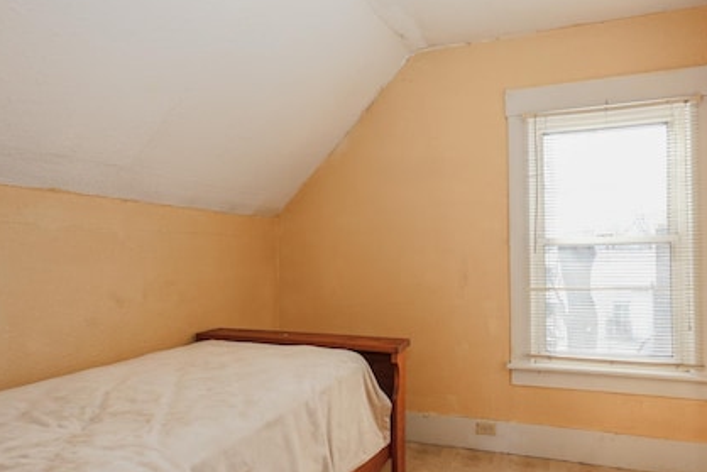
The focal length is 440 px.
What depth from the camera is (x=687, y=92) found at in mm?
2022

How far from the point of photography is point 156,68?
1.79 meters

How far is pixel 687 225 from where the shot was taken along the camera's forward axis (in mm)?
2023

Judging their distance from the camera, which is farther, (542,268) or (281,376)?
(542,268)

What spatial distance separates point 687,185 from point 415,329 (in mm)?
1683

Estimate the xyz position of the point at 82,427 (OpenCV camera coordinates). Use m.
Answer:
(-0.71, 0.52, 1.28)

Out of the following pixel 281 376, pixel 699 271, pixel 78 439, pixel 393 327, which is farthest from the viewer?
pixel 393 327

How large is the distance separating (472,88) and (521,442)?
2077 mm

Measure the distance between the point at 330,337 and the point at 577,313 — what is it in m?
1.36

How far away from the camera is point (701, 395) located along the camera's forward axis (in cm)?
195

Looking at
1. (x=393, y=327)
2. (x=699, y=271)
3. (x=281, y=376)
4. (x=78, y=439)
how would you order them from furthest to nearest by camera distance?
(x=393, y=327), (x=699, y=271), (x=281, y=376), (x=78, y=439)

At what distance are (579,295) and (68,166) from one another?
8.03 feet

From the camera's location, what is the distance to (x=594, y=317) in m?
2.22

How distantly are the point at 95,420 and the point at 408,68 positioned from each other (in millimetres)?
2374

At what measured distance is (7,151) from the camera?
171 cm

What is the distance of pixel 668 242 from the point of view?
6.76ft

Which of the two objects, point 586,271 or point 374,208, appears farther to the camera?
point 374,208

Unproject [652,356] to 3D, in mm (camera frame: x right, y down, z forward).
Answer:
(1587, 638, 2085)

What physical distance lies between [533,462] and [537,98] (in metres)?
2.02

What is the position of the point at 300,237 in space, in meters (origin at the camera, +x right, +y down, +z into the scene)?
(-0.33, 0.02, 3.07)

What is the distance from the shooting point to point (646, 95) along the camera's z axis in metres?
2.10

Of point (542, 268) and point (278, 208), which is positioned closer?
point (542, 268)

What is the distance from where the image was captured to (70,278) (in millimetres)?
1981
